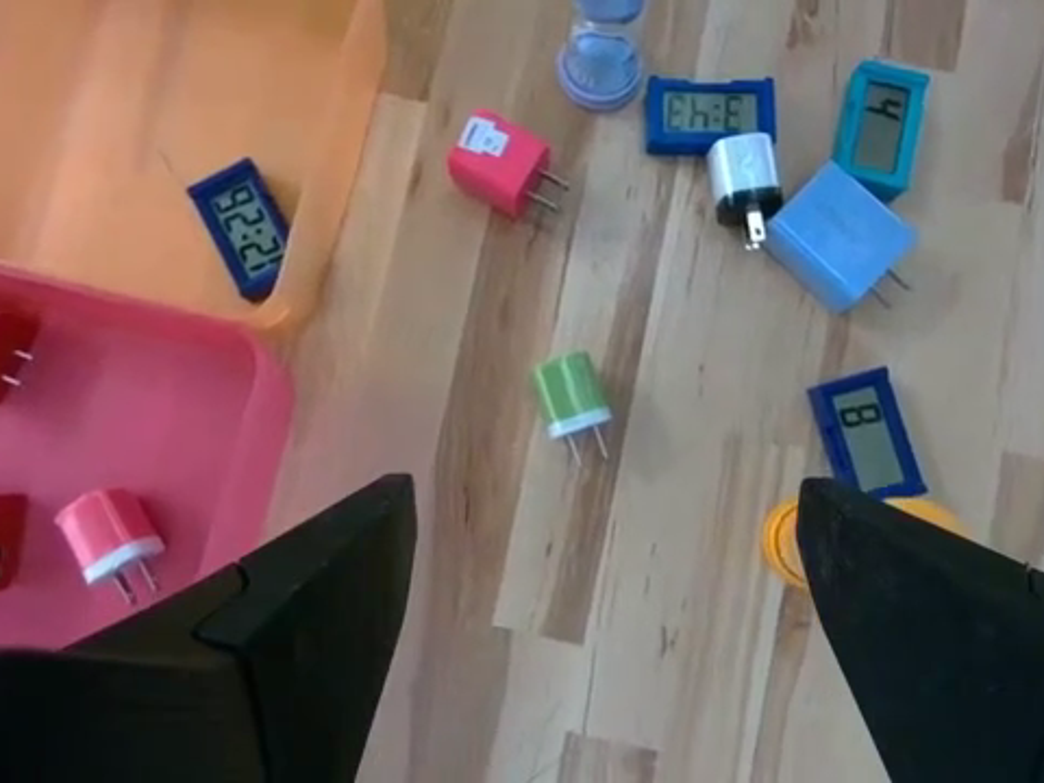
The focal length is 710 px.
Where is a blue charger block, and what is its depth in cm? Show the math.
Position in the image: (838, 238)
Edge pixels: (794, 195), (880, 277)
Span in the image = √((880 - 794)² + (277 - 195)²) = 119 px
Actual span ≈ 5.5 cm
Distance from the camera = focal length × actual span / span in the image = 710 × 5.5 / 119 = 32.8 cm
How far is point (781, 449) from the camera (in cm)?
34.1
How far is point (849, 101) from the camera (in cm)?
35.1
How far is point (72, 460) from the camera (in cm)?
34.0
